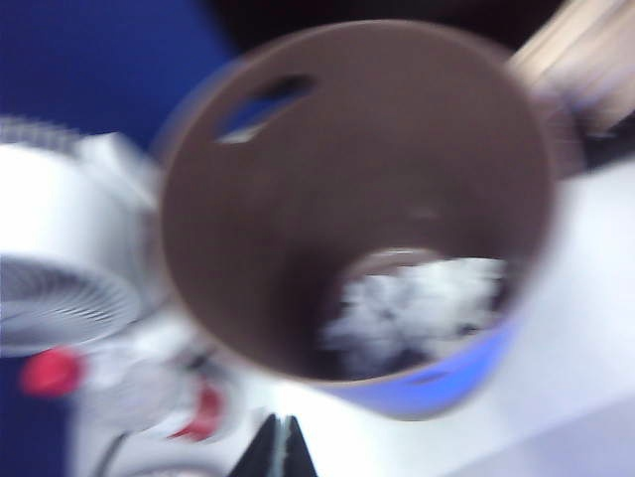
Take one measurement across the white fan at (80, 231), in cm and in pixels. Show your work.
True size ~ 20.1 cm
Opposite edges: (80, 135), (80, 343)
Size in pixels = 343 - 135 = 208 px
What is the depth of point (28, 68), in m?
0.492
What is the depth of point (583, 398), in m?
0.369
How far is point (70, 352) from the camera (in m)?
0.339
